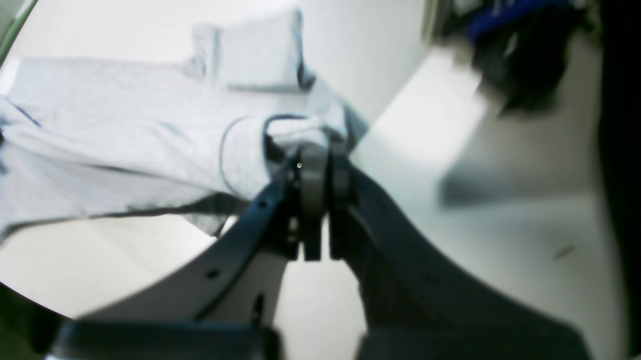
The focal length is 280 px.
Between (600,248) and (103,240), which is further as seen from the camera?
(103,240)

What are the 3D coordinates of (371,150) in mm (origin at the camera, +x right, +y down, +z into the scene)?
(58, -35, 322)

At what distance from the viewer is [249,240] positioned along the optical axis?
0.071 metres

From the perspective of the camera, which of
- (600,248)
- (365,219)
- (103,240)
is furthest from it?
(103,240)

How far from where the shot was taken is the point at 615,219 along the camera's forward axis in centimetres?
25.8

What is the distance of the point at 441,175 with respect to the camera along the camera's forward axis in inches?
11.83

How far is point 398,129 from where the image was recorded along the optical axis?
0.321 meters

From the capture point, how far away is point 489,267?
10.75 inches

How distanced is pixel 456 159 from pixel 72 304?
490 mm

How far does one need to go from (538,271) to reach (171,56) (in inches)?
20.97

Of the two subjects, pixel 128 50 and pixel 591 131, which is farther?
pixel 128 50

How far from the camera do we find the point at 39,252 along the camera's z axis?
36.3 cm

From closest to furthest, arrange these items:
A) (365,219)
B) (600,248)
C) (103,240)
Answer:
1. (365,219)
2. (600,248)
3. (103,240)

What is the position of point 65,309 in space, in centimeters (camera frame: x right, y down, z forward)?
(-31.8, 16.0, 33.5)

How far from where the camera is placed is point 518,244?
0.271 m

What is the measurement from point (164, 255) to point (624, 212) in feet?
1.596

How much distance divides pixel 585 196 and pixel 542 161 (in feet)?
0.161

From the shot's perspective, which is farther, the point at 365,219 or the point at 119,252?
the point at 119,252

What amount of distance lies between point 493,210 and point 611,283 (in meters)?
0.114

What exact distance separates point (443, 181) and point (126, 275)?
1.276 feet

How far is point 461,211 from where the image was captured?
289 millimetres

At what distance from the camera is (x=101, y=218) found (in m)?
0.358

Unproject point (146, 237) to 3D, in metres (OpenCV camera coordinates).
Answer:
(-0.216, 0.071, 0.339)
